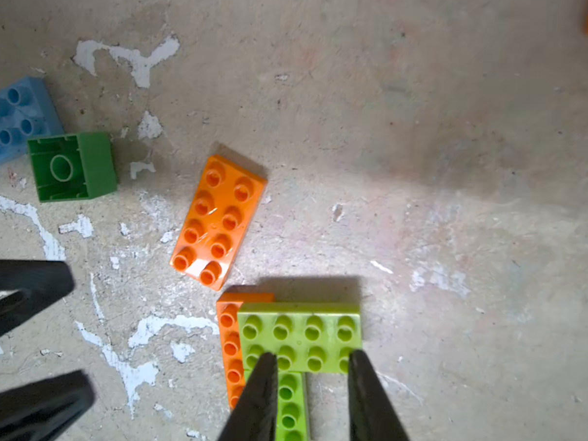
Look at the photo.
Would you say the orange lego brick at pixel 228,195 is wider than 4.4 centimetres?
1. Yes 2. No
2

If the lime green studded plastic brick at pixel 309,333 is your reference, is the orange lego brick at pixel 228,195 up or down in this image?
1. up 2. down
1

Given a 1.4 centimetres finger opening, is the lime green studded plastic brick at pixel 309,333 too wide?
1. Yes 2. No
1

